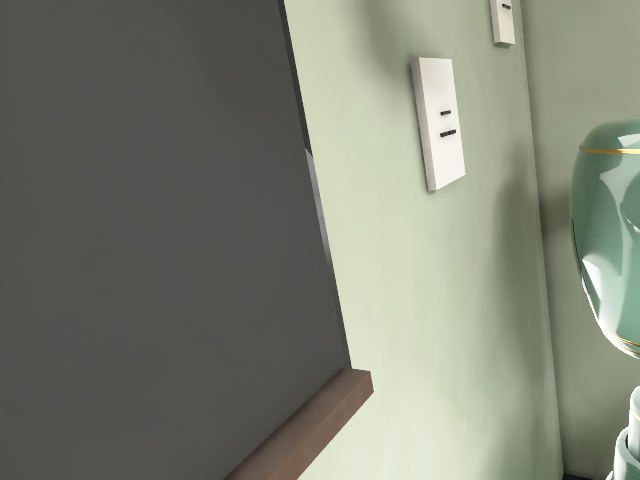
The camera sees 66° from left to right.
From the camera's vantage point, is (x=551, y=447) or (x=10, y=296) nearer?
(x=10, y=296)

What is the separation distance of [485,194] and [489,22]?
1.453 ft

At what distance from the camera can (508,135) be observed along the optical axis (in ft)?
4.389

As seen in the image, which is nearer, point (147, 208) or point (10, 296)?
point (10, 296)

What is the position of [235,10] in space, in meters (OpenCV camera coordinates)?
(-0.072, -0.195, 0.416)

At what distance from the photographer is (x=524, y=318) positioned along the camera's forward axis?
1.421 m

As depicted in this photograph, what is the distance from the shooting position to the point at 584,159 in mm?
954

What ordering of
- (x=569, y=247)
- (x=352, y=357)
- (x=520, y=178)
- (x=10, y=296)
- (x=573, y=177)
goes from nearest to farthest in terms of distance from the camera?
(x=10, y=296) < (x=352, y=357) < (x=573, y=177) < (x=520, y=178) < (x=569, y=247)

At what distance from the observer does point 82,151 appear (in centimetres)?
30.1

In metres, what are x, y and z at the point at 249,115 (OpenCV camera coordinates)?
(-0.061, -0.108, 0.426)

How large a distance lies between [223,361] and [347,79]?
1.376 feet

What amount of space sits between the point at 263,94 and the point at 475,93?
80.2 cm

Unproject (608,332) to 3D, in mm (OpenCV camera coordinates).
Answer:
(599, 192, 1017)

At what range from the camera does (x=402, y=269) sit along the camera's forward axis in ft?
2.521

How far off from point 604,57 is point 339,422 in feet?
4.730

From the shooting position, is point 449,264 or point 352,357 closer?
point 352,357

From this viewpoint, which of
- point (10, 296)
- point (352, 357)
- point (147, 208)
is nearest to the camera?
point (10, 296)

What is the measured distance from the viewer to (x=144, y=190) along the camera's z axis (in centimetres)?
33.7

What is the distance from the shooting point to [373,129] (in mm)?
705

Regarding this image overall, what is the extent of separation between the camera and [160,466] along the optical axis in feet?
1.116

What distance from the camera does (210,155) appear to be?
0.387 m

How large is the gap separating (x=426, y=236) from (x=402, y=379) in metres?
0.248

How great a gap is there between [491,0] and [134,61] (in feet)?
3.728
